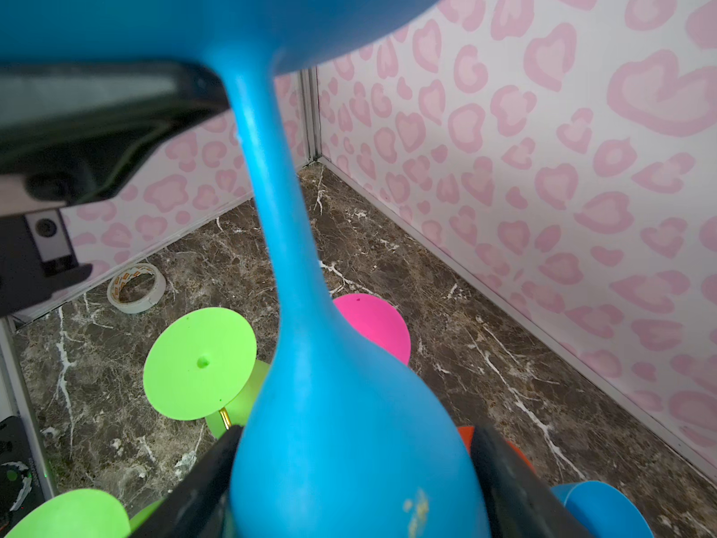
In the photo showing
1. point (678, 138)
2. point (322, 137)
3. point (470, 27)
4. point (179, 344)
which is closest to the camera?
point (179, 344)

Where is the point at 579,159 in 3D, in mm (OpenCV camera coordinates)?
(292, -135, 401)

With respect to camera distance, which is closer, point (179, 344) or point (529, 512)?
point (529, 512)

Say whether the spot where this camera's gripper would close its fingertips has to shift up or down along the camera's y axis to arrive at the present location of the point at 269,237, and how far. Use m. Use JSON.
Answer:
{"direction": "up", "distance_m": 0.056}

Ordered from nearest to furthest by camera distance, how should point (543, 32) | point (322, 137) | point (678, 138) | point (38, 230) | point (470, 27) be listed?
point (38, 230) < point (678, 138) < point (543, 32) < point (470, 27) < point (322, 137)

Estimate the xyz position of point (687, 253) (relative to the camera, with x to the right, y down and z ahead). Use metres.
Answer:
(0.398, -0.017, 0.368)

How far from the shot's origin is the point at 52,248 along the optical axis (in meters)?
0.101

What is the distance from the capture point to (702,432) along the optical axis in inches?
18.13

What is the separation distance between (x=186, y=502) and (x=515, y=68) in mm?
513

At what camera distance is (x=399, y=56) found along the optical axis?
1.695ft

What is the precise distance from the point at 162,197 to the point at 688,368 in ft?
3.159

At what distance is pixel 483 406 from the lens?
1.613ft

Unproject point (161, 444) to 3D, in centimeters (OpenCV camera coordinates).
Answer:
(-29.7, 24.8, 44.6)

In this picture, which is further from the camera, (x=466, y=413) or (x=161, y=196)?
(x=161, y=196)

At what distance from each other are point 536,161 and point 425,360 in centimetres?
34.1

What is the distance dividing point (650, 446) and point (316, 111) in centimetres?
88.8

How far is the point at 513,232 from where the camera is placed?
528 millimetres

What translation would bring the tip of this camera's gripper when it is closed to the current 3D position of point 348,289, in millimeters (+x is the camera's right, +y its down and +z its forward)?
(-18, -12, 508)

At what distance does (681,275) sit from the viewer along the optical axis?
1.255 feet

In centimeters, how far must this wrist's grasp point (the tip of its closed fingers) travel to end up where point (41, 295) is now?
11.3

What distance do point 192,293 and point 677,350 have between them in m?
0.794

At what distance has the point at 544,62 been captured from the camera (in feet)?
1.236

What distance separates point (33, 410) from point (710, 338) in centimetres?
97.9

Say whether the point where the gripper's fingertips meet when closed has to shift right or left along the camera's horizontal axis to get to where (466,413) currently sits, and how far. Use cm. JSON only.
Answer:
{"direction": "right", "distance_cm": 17.6}

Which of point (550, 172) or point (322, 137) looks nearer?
point (550, 172)

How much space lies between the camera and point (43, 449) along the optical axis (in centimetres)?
43.5

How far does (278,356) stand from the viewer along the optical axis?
0.200 feet
